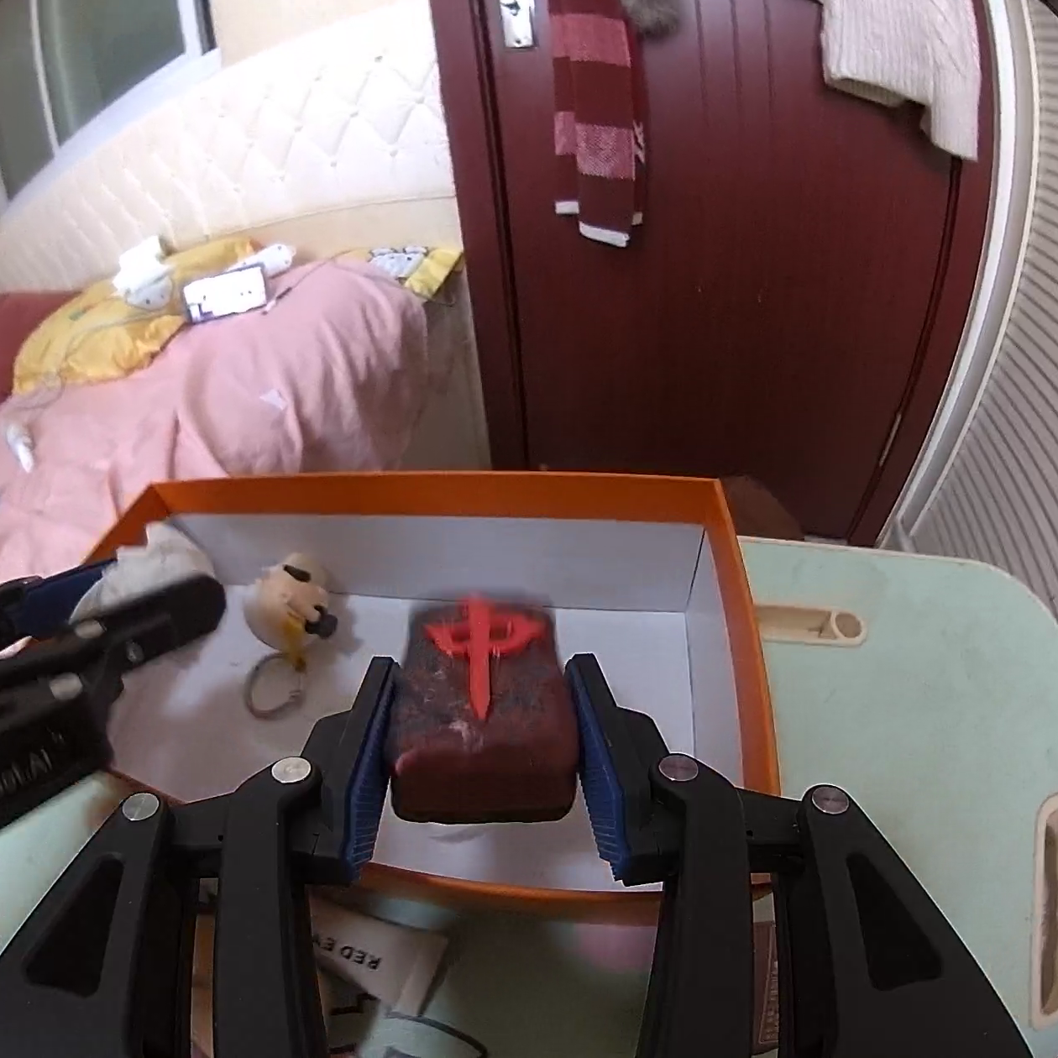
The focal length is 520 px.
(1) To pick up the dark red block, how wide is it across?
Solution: Approximately 0.034 metres.
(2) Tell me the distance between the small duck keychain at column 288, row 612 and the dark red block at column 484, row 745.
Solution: Approximately 0.129 metres.
